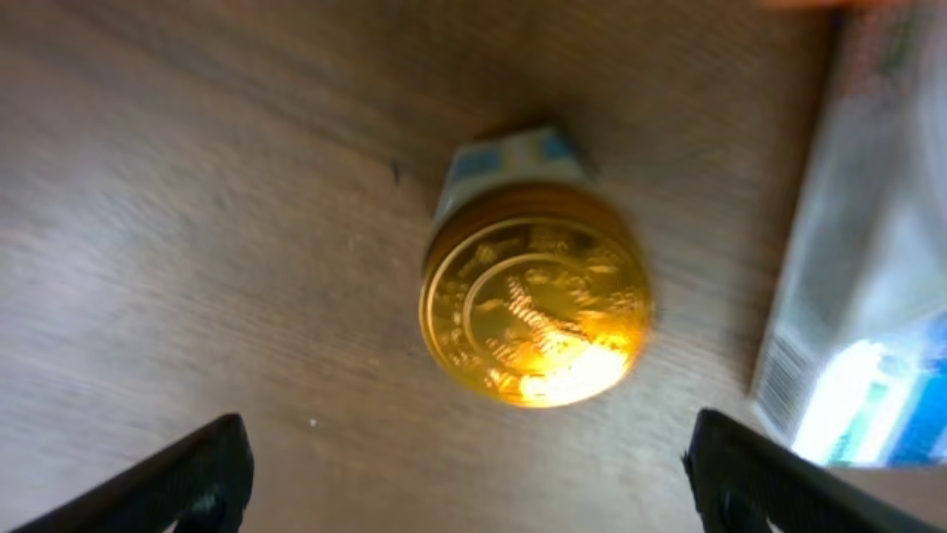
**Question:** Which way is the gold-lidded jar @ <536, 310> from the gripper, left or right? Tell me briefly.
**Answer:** For alignment with the gold-lidded jar @ <536, 310>, the direction of travel is right.

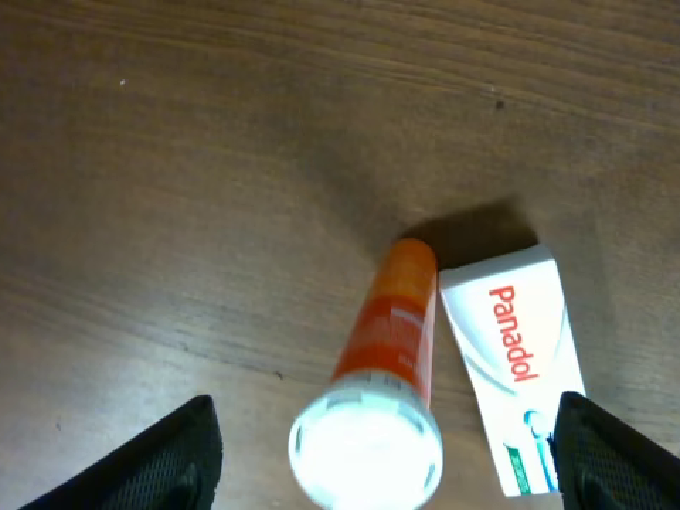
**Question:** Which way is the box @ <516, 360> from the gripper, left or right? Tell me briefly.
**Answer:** For alignment with the box @ <516, 360>, the direction of travel is right.

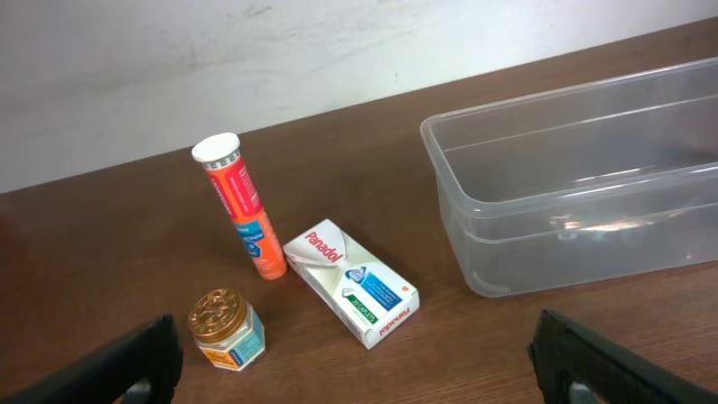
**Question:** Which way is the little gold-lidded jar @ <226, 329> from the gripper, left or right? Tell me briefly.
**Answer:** For alignment with the little gold-lidded jar @ <226, 329>, the direction of travel is left.

